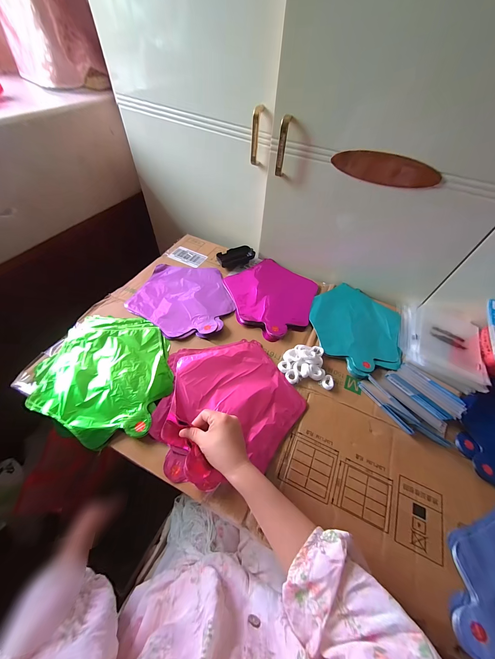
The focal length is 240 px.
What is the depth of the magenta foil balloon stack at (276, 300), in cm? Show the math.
Edges: (237, 321), (317, 284)
Physical span ≈ 22.1 cm
Span in pixels = √((317 − 237)² + (321 − 284)²) = 88 px
Distance = focal length × physical span ÷ span in pixels = 240 × 22.1 ÷ 88 = 60.3 cm
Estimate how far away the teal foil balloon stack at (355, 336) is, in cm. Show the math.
Edges: (356, 288), (356, 377)
Physical span ≈ 20.9 cm
Span in pixels = 377 − 288 = 89 px
Distance = focal length × physical span ÷ span in pixels = 240 × 20.9 ÷ 89 = 56.4 cm
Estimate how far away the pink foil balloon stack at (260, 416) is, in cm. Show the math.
Edges: (153, 413), (304, 413)
Physical span ≈ 27.1 cm
Span in pixels = 304 − 153 = 151 px
Distance = focal length × physical span ÷ span in pixels = 240 × 27.1 ÷ 151 = 43.1 cm
